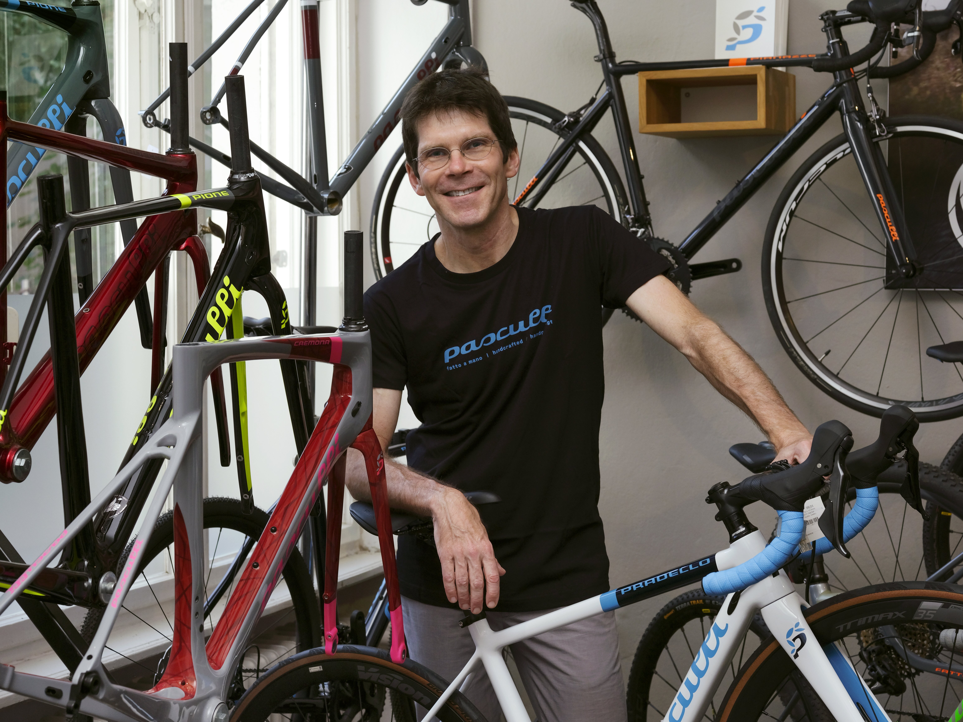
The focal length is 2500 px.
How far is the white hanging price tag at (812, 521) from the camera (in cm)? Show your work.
Edge pixels: (817, 496), (810, 549)
True size ≈ 6.8 cm
Size in the image = √((817 - 810)² + (549 - 496)²) = 53 px
Distance = focal length × true size / size in the image = 2500 × 6.8 / 53 = 320.8 cm
